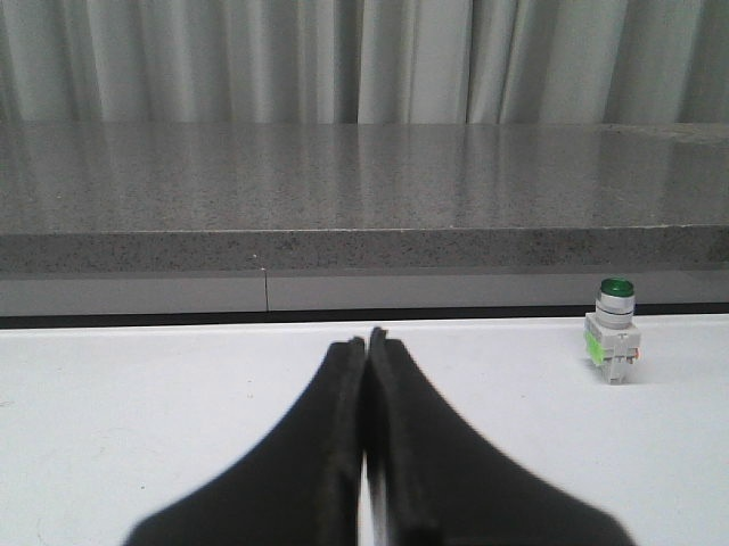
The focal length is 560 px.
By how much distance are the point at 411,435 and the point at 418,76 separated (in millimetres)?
1077

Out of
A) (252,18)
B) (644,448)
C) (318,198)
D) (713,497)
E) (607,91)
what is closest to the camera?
(713,497)

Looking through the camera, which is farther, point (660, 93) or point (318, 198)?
point (660, 93)

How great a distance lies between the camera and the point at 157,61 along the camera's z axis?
1.082 m

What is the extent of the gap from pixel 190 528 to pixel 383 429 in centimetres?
4.0

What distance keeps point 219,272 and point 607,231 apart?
1.183 feet

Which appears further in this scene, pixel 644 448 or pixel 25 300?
pixel 25 300

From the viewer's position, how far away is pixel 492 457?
0.242 ft

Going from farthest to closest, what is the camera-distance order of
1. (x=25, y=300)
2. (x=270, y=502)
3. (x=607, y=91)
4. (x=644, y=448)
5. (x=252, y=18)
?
1. (x=607, y=91)
2. (x=252, y=18)
3. (x=25, y=300)
4. (x=644, y=448)
5. (x=270, y=502)

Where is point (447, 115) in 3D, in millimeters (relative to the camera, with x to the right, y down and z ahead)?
(161, -262, 1105)

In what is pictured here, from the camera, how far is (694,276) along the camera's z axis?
0.554 metres

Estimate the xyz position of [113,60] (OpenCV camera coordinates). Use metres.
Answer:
(-0.477, -0.354, 1.065)

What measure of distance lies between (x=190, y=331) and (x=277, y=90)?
0.694 meters

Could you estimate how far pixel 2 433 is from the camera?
390 millimetres

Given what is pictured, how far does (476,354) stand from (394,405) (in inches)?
16.47

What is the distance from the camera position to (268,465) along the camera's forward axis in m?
0.072

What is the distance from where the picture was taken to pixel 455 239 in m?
0.513

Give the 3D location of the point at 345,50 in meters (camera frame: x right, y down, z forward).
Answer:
(-0.038, -0.378, 1.073)

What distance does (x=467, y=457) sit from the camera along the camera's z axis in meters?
0.074

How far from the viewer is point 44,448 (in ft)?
1.238

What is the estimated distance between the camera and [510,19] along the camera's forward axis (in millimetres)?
1052

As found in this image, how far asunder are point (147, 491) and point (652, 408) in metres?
0.358

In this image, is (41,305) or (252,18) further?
(252,18)
